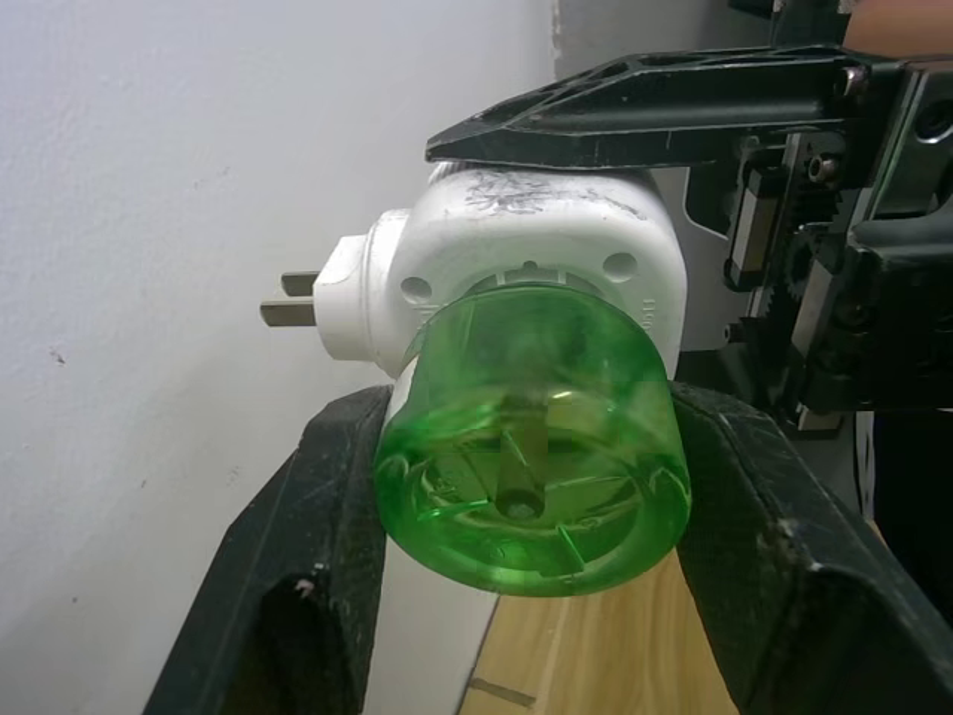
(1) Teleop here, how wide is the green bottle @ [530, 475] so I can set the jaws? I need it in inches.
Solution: 1.5
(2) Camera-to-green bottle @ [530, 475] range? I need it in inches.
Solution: 2.9
